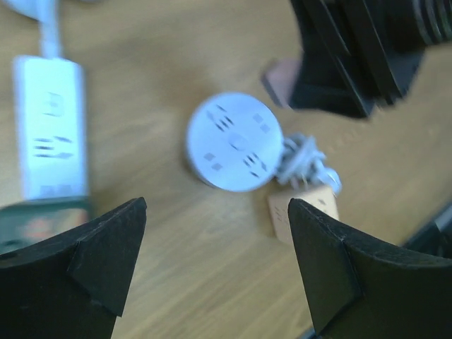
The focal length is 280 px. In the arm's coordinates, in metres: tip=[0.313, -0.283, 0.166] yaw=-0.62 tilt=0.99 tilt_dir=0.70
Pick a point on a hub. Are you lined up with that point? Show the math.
Hub: at (236, 141)
Spot straight below the gripper: (173, 196)
Error right in the image ≈ 0.059 m
Error up in the image ≈ 0.055 m
Image right, in the arm's axes = (cos(yaw), sin(yaw)) = (cos(-0.62), sin(-0.62)) = (0.814, -0.581)
Image up, in the arm's axes = (-sin(yaw), cos(yaw)) = (0.581, 0.814)
Move = error right * image right + error up * image up = 0.059 * (0.814, -0.581) + 0.055 * (0.581, 0.814) = (0.080, 0.010) m
New position = tip + move = (0.313, -0.283) + (0.080, 0.010) = (0.393, -0.273) m
Length of the move = sqrt(0.080^2 + 0.010^2) = 0.081 m
Lined up (within 0.02 m)? 0.081 >= 0.02, so no
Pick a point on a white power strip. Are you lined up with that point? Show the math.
White power strip: at (51, 127)
Spot straight below the gripper: (173, 196)
Error right in the image ≈ -0.106 m
Error up in the image ≈ 0.059 m
Image right, in the arm's axes = (cos(yaw), sin(yaw)) = (cos(-0.62), sin(-0.62)) = (0.814, -0.581)
Image up, in the arm's axes = (-sin(yaw), cos(yaw)) = (0.581, 0.814)
Move = error right * image right + error up * image up = -0.106 * (0.814, -0.581) + 0.059 * (0.581, 0.814) = (-0.052, 0.110) m
New position = tip + move = (0.313, -0.283) + (-0.052, 0.110) = (0.261, -0.173) m
Length of the move = sqrt((-0.052)^2 + 0.110^2) = 0.122 m
Lined up (within 0.02 m)? 0.122 >= 0.02, so no
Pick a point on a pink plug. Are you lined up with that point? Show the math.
Pink plug: at (279, 80)
Spot straight below the gripper: (173, 196)
Error right in the image ≈ 0.079 m
Error up in the image ≈ 0.102 m
Image right, in the arm's axes = (cos(yaw), sin(yaw)) = (cos(-0.62), sin(-0.62)) = (0.814, -0.581)
Image up, in the arm's axes = (-sin(yaw), cos(yaw)) = (0.581, 0.814)
Move = error right * image right + error up * image up = 0.079 * (0.814, -0.581) + 0.102 * (0.581, 0.814) = (0.124, 0.037) m
New position = tip + move = (0.313, -0.283) + (0.124, 0.037) = (0.437, -0.246) m
Length of the move = sqrt(0.124^2 + 0.037^2) = 0.129 m
Lined up (within 0.02 m)? 0.129 >= 0.02, so no
